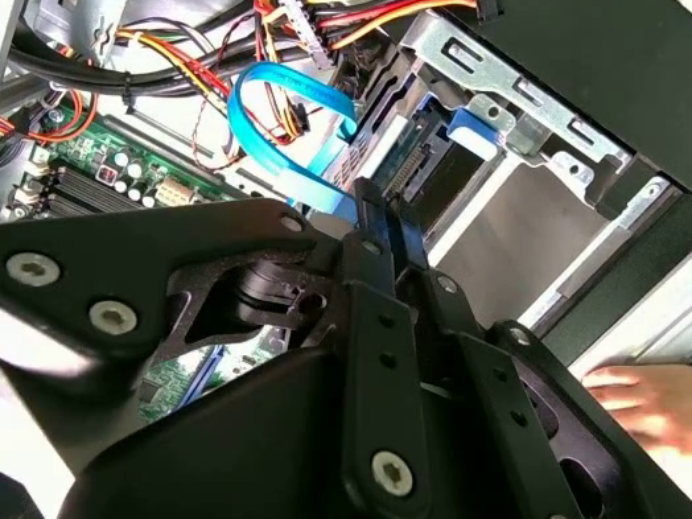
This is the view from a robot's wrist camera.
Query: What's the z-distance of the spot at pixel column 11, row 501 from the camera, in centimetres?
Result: ~32.6 cm
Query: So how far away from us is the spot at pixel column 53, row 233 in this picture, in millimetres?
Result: ~78 mm
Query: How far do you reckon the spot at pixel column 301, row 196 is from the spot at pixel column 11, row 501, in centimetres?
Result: ~31.2 cm
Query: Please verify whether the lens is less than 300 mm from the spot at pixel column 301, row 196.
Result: yes
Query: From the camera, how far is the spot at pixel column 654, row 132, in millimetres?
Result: ~153 mm
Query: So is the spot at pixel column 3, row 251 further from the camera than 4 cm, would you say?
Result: yes
